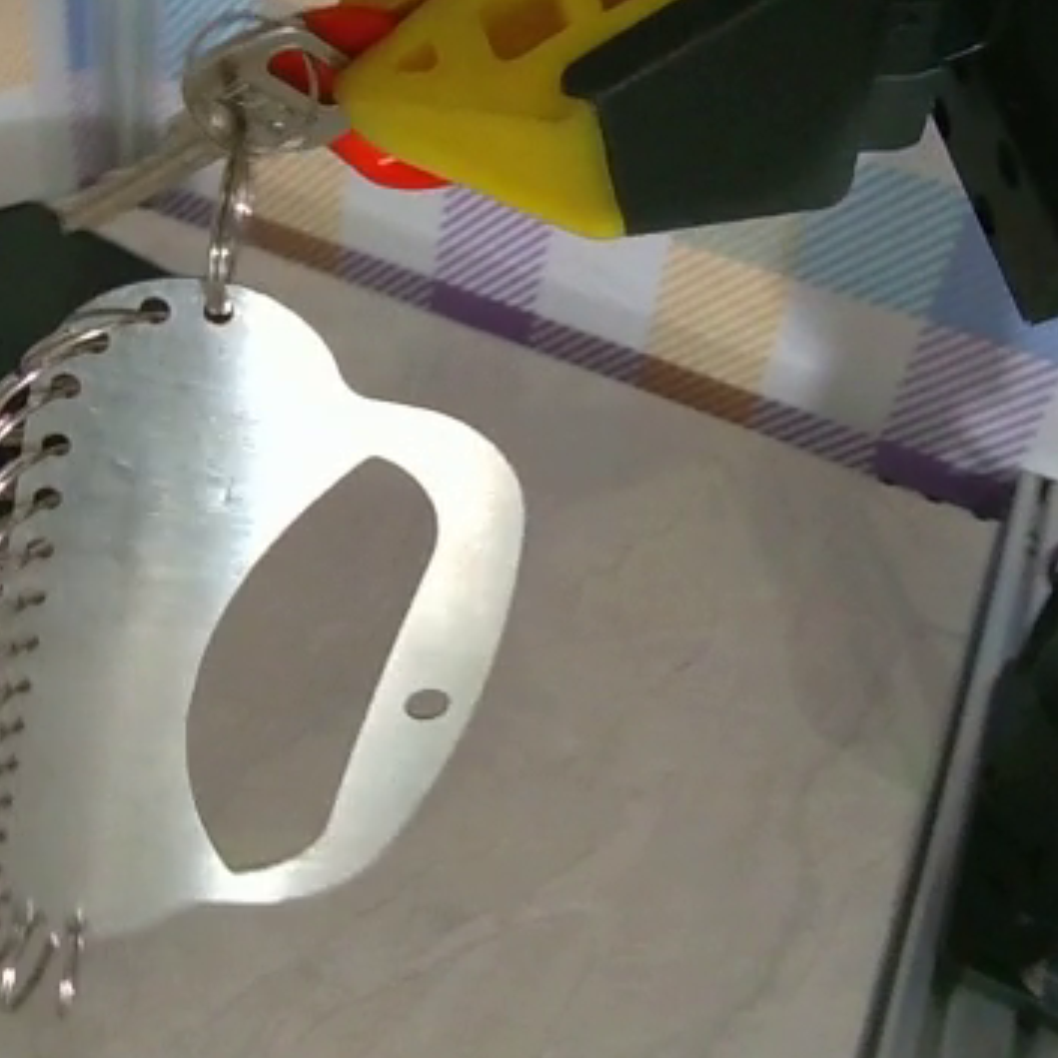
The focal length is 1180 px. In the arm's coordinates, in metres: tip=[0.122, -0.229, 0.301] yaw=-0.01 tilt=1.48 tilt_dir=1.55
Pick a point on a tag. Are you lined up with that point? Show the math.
Tag: pixel (346, 25)
Going straight down, the gripper lands: below the picture
Gap right in the picture: about -0.023 m
Gap up in the picture: about 0.089 m
Picture right, in the arm's axes = (cos(yaw), sin(yaw)) = (cos(-0.01), sin(-0.01)) = (1.000, -0.010)
Picture up, in the arm's axes = (-sin(yaw), cos(yaw)) = (0.010, 1.000)
Move = gap right * picture right + gap up * picture up = -0.023 * (1.000, -0.010) + 0.089 * (0.010, 1.000) = (-0.022, 0.089) m
Target = tip + move = (0.122, -0.229) + (-0.022, 0.089) = (0.100, -0.140) m
Distance to move = sqrt((-0.022)^2 + 0.089^2) = 0.092 m
Lined up (within 0.02 m)? 0.092 >= 0.02, so no
